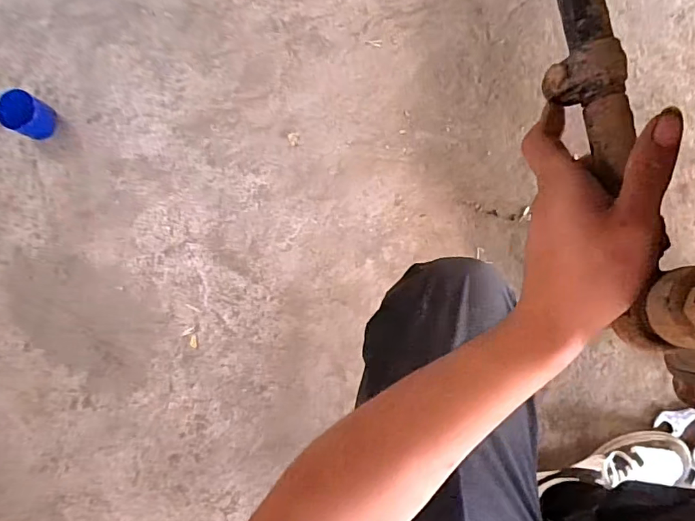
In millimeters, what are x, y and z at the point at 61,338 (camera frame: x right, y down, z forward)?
(-439, 126, 781)

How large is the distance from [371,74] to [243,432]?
618mm

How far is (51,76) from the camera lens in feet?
2.870

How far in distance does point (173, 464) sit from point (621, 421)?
2.363 feet

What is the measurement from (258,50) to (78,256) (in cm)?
44.1

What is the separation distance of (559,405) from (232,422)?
523mm

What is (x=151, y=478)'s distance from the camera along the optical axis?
77.5 cm

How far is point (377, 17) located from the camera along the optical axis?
0.807 m

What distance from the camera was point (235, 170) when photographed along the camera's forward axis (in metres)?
0.809

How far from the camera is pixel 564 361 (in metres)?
0.246

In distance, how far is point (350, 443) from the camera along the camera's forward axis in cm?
28.8

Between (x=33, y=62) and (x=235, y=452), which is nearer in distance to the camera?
(x=235, y=452)

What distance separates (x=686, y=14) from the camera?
29.06 inches

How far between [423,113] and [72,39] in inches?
23.74

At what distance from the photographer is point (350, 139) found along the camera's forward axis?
0.792 metres

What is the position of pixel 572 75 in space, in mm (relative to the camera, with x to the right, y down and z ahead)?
(132, -108, 274)

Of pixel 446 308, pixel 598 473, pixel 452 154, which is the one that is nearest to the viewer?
pixel 446 308

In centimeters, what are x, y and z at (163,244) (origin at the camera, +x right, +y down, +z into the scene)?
(-29.2, -2.1, 81.0)

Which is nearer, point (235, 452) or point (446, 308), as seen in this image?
point (446, 308)

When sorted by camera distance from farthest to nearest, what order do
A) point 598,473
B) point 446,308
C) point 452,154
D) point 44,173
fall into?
point 44,173
point 452,154
point 598,473
point 446,308

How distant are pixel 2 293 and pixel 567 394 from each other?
95.9 centimetres

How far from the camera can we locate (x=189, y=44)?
85.3 cm

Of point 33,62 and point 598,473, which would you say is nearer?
point 598,473
